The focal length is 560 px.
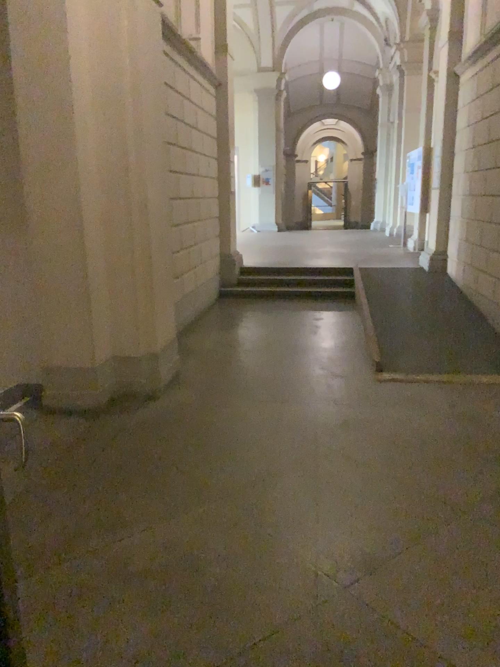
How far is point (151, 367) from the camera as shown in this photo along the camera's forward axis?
4.23 m

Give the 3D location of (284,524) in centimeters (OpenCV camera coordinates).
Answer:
(16, 91, 258)

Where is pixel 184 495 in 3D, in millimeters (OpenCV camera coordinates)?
(-326, 860, 2836)

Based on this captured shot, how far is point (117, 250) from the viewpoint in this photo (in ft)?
13.1

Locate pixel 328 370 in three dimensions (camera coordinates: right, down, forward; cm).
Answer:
(69, 38, 486)

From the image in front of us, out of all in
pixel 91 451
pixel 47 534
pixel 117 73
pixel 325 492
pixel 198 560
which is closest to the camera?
pixel 198 560

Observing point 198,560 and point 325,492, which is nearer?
point 198,560

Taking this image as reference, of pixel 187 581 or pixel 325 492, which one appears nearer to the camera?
pixel 187 581

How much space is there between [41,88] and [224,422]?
96.3 inches

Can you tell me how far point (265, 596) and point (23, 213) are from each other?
10.4ft

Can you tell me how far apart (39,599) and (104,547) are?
14.3 inches

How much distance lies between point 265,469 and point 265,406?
0.98 meters

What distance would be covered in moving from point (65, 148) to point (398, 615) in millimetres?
3147

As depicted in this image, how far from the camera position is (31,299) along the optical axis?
415cm

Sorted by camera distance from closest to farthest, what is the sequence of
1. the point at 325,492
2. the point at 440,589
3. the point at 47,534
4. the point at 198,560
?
the point at 440,589 < the point at 198,560 < the point at 47,534 < the point at 325,492

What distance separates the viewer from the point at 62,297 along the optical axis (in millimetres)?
3764

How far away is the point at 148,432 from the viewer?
361 cm

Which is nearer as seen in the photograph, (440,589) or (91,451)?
(440,589)

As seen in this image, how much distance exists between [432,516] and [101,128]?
10.3ft

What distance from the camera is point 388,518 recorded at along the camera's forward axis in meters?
2.62

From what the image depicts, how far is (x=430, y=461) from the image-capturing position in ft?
10.5

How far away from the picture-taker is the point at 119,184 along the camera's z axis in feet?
12.8

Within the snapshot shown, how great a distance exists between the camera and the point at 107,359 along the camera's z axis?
4.05 meters
